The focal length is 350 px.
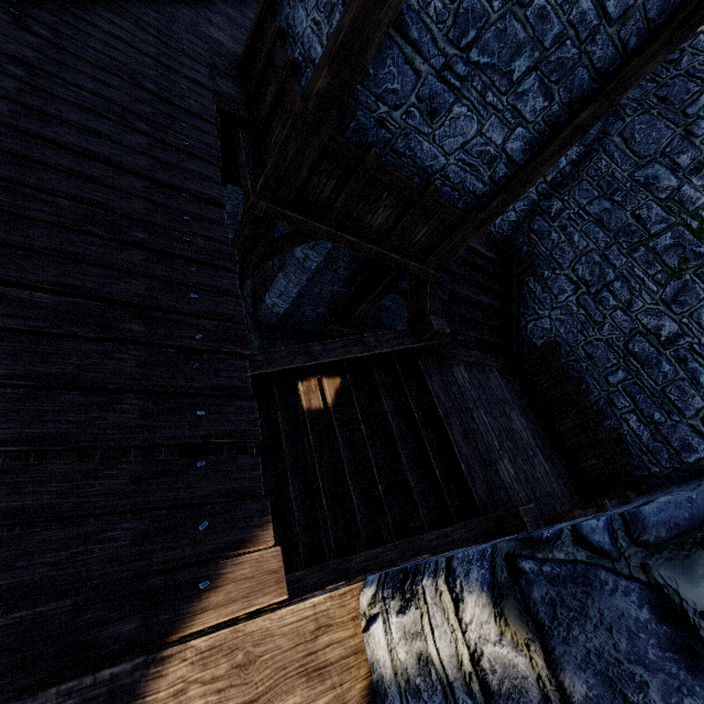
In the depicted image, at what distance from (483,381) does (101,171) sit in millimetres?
6476

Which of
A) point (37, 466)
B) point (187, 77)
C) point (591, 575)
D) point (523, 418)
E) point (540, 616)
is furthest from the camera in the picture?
point (523, 418)

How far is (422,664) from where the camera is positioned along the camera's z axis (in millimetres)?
1521

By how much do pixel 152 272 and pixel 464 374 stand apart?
18.3 ft

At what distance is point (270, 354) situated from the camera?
544cm

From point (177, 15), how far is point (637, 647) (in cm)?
843

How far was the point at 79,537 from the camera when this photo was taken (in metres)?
1.43

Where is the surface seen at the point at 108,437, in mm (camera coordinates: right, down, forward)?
(-1161, 406, 1677)

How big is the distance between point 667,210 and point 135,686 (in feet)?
29.7

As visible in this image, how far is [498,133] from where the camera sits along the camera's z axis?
429 cm

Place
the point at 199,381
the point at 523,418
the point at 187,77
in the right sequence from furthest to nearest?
1. the point at 523,418
2. the point at 187,77
3. the point at 199,381

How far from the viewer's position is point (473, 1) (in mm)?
3152

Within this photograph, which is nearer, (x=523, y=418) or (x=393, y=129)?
(x=393, y=129)

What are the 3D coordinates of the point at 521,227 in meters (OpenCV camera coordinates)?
(4.11, -3.02, 8.52)

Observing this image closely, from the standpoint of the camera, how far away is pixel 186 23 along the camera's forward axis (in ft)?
18.3

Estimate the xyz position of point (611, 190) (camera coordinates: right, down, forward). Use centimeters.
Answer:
(523, -326, 711)

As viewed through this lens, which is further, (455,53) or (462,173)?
(462,173)

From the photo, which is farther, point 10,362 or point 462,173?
point 462,173

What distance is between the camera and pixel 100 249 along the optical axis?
7.29ft

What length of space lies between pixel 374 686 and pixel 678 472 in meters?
6.61

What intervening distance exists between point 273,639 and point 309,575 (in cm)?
266

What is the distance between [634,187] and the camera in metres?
6.81

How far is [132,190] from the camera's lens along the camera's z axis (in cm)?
265
